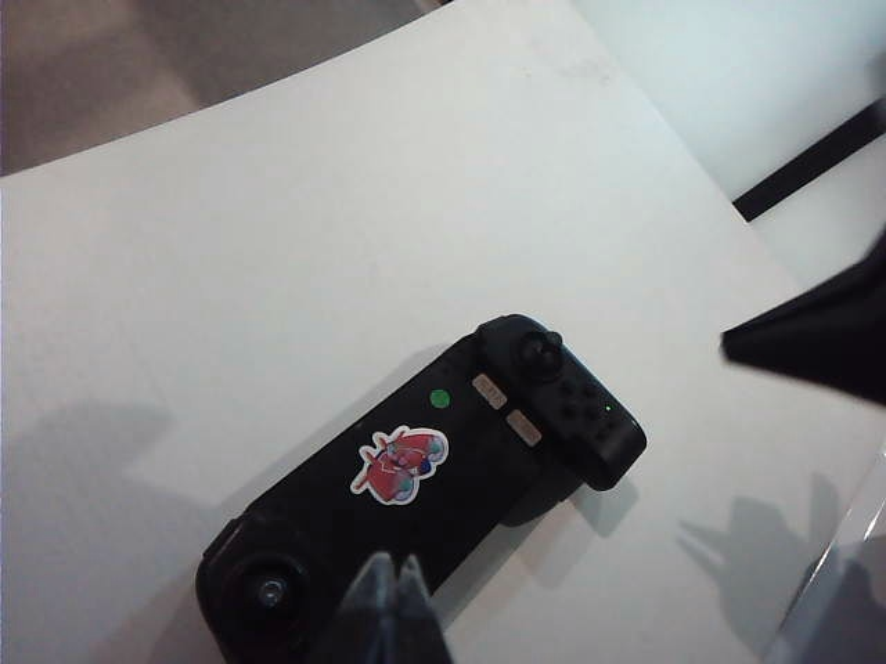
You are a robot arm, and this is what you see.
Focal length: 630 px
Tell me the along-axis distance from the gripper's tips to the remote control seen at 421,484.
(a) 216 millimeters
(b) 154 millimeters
(b) 154 millimeters
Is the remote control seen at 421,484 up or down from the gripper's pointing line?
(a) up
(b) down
(b) down
